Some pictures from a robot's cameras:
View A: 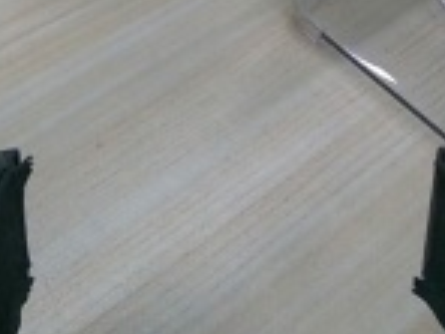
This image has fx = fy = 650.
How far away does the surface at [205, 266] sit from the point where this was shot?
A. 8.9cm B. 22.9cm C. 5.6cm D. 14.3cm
D
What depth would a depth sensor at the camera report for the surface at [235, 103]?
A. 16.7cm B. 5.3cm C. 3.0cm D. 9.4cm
A
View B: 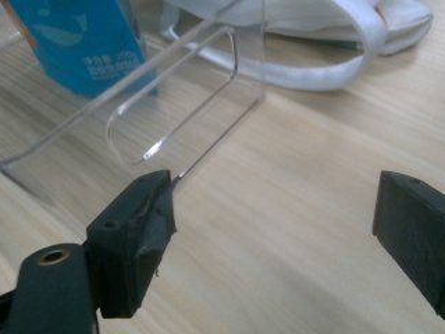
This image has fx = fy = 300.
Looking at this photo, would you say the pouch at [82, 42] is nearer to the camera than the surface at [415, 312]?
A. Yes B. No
B
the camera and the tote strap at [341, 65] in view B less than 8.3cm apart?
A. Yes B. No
B
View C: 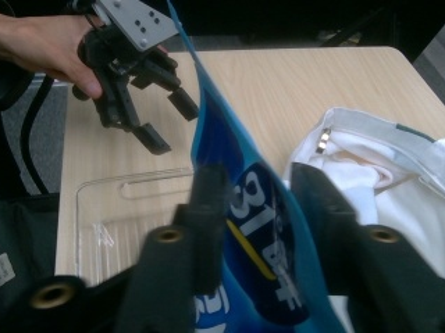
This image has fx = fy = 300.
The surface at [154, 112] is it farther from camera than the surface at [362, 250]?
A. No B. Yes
B
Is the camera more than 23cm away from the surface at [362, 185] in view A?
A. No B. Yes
A
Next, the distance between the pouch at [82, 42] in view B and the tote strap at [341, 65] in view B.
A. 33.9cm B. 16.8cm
B
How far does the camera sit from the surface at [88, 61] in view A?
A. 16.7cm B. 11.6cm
A
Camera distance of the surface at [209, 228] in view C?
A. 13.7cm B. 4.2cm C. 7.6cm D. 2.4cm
C
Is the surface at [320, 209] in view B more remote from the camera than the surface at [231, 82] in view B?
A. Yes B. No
B
